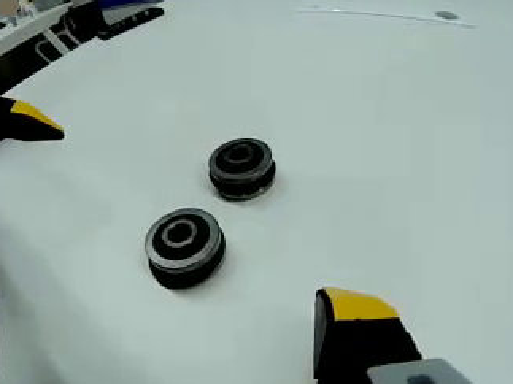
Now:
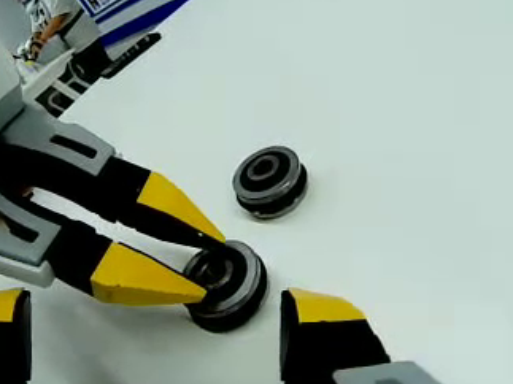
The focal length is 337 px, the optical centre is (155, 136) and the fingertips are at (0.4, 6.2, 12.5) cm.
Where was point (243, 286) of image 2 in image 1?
[202, 251]
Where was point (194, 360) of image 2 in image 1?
[148, 309]
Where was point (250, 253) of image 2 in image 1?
[214, 224]
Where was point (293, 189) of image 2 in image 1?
[261, 179]
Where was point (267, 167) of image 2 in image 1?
[243, 154]
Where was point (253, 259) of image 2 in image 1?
[215, 230]
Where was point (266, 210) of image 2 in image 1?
[232, 191]
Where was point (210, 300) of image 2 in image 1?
[169, 257]
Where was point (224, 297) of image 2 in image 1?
[183, 257]
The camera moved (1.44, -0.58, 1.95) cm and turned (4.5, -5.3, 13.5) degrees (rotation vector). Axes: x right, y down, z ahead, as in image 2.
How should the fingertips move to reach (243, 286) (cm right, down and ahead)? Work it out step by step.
Match in image 1: (202, 251)
Lens distortion: too large to triangulate
Depth by eye ~ 13.2 cm
Right of the camera ~ 3.8 cm
Down from the camera ~ 6.5 cm
Offset = (right, down, depth) - fingertips = (3.8, 6.5, 13.2) - (0.4, 6.2, 12.5) = (3.4, 0.3, 0.7) cm
Between the fingers? maybe
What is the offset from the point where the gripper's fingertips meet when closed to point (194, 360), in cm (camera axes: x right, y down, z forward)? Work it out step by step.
Match in image 1: (148, 309)
Lens distortion: too large to triangulate
Depth by eye ~ 13.2 cm
Right of the camera ~ 1.8 cm
Down from the camera ~ 10.5 cm
Offset = (right, down, depth) - fingertips = (1.8, 10.5, 13.2) - (0.4, 6.2, 12.5) = (1.4, 4.3, 0.7) cm
Between the fingers? no
